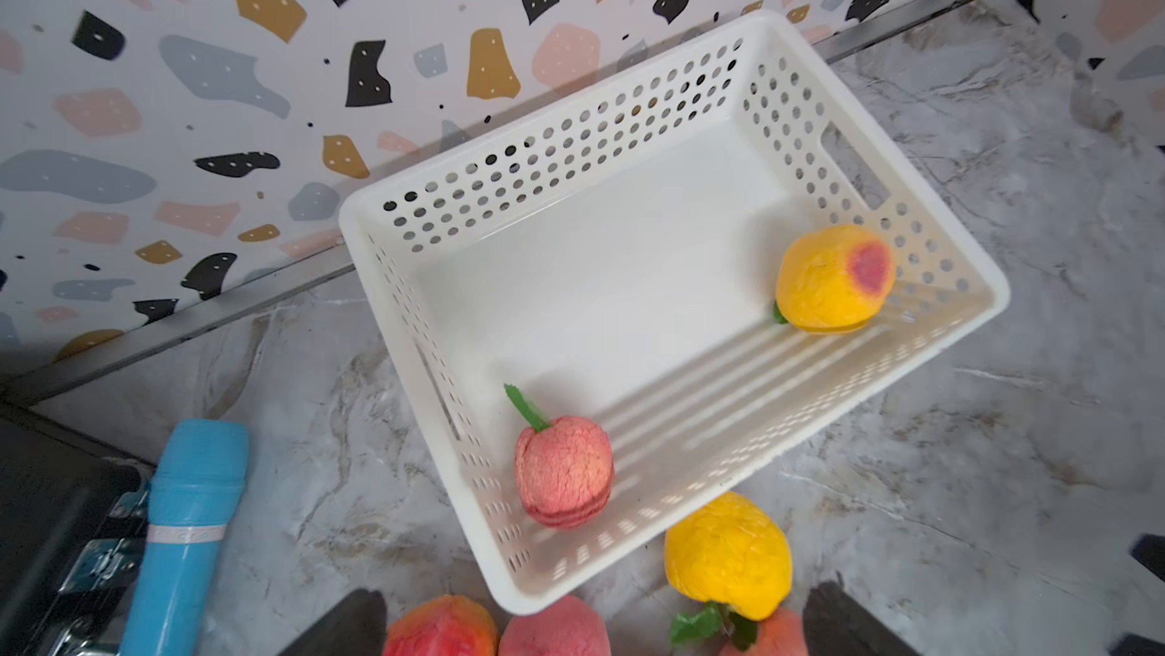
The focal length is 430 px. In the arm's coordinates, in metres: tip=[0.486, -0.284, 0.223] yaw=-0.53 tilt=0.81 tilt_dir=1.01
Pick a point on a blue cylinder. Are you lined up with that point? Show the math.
Blue cylinder: pixel (179, 564)
Going straight down, the gripper lands at: (588, 563)
Offset right in the picture ≈ -0.241 m
Offset up in the picture ≈ -0.002 m
Picture right, in the arm's axes = (cos(yaw), sin(yaw)) = (cos(-0.53), sin(-0.53)) = (0.863, -0.506)
Picture up, in the arm's axes = (-sin(yaw), cos(yaw)) = (0.506, 0.863)
Move = offset right × picture right + offset up × picture up = -0.241 × (0.863, -0.506) + (-0.002) × (0.506, 0.863) = (-0.209, 0.120) m
Goal = tip + move = (0.486, -0.284) + (-0.209, 0.120) = (0.277, -0.164) m
Distance to move = √((-0.209)² + 0.120²) = 0.241 m
Lined up (within 0.02 m)? 0.241 ≥ 0.02, so no
